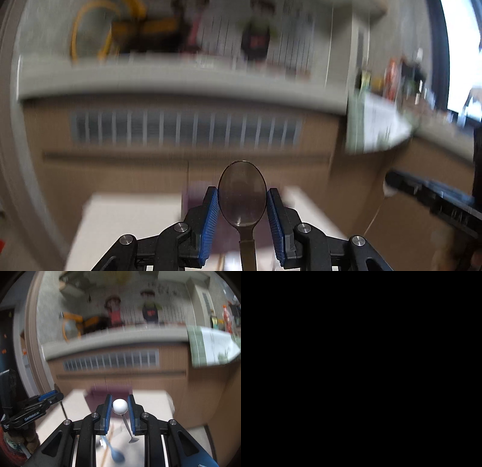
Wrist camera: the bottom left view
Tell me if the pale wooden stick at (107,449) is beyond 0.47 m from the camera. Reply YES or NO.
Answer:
NO.
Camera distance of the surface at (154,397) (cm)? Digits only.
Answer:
43.2
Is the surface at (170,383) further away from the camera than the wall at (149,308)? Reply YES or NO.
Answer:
NO.
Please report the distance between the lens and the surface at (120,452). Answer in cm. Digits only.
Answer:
20.8
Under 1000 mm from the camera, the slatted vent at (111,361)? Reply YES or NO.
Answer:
YES.
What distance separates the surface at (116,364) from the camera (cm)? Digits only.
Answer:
46.8
